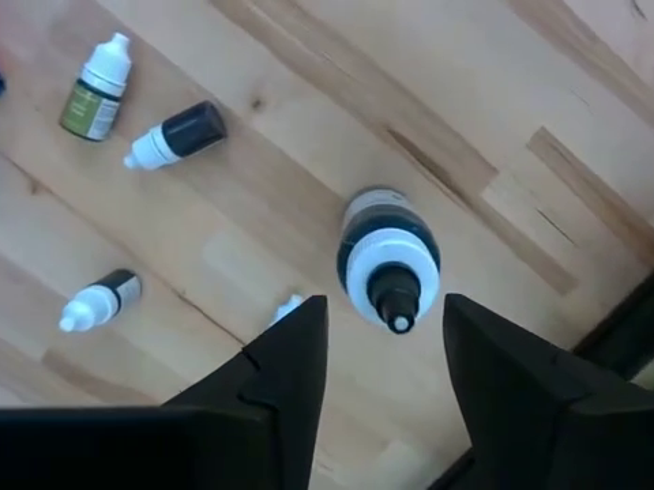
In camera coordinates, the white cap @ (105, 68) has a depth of 19 centimetres.
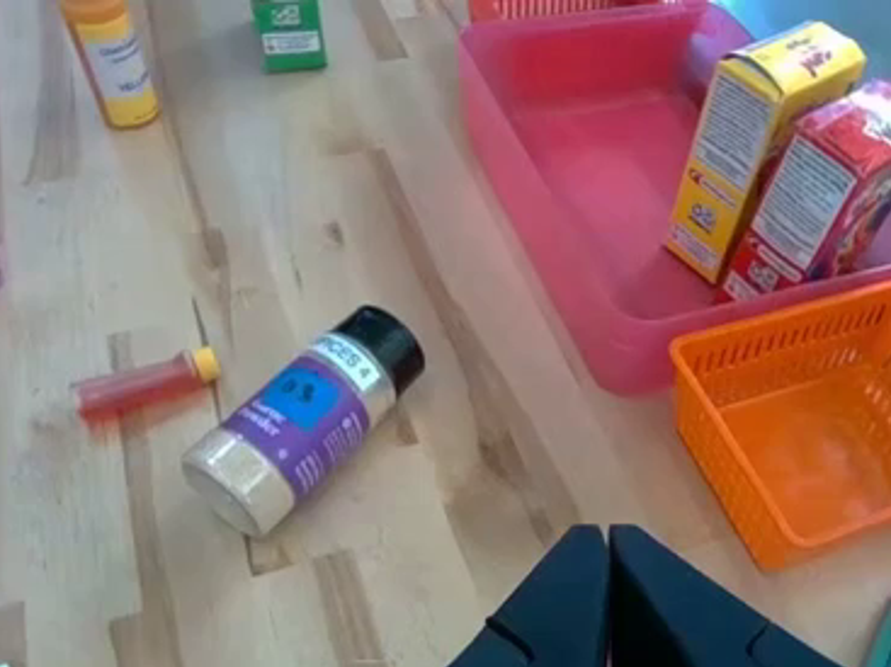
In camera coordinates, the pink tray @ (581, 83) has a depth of 53 centimetres.
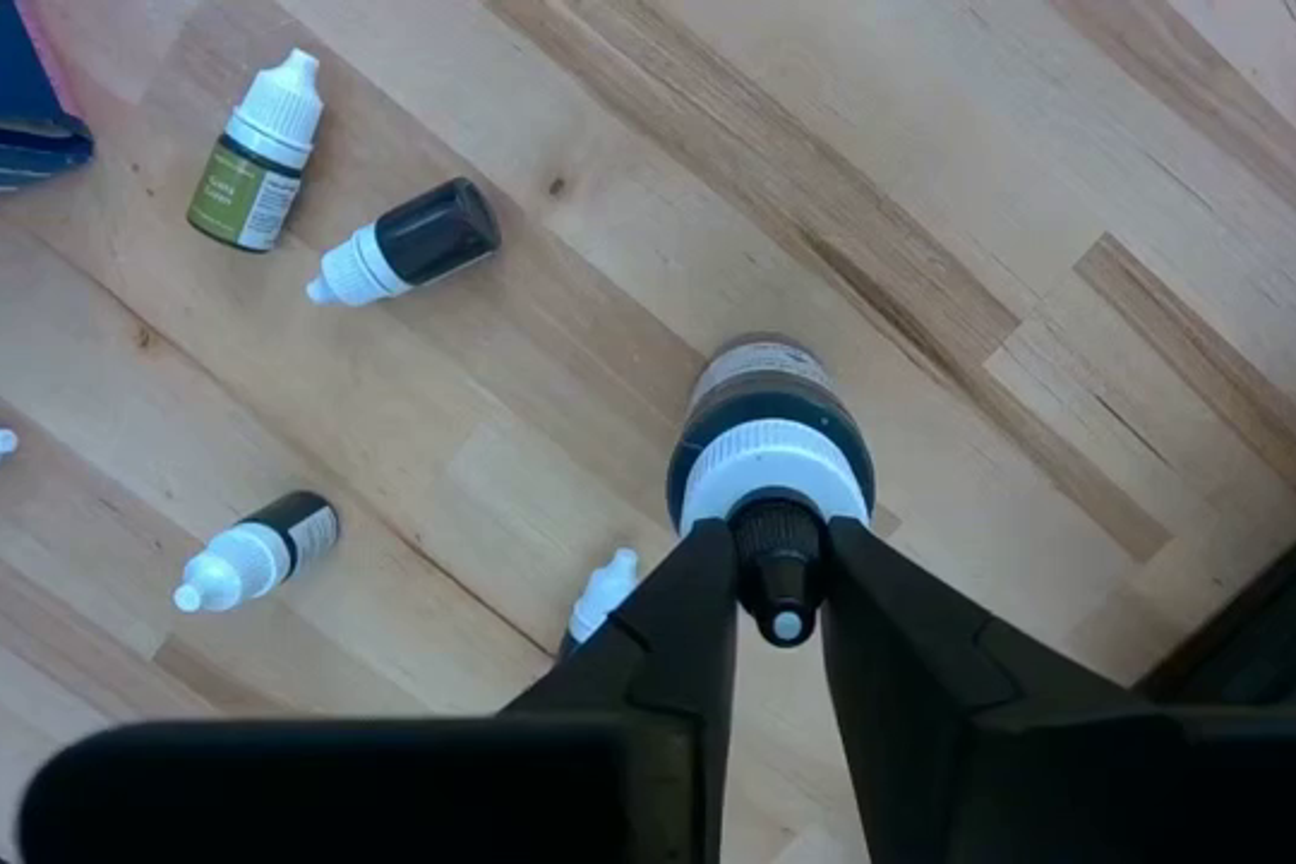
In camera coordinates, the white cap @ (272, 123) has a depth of 18 centimetres.
